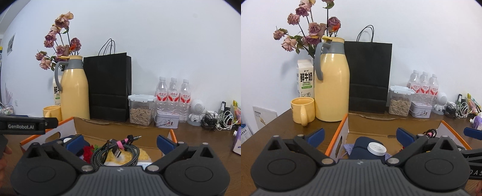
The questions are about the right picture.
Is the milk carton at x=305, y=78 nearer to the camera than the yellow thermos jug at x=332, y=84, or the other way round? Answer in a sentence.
Looking at the yellow thermos jug at x=332, y=84 and the milk carton at x=305, y=78, the camera sits closer to the yellow thermos jug.
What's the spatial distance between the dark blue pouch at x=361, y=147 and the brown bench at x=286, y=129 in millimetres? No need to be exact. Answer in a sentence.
The Euclidean distance from the dark blue pouch at x=361, y=147 to the brown bench at x=286, y=129 measures 278 mm.
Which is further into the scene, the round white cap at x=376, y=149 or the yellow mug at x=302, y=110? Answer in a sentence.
Between the round white cap at x=376, y=149 and the yellow mug at x=302, y=110, the one lying at greater depth is the yellow mug.
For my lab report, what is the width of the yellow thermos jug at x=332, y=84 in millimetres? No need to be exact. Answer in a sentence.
The width of the yellow thermos jug at x=332, y=84 is 132 mm.
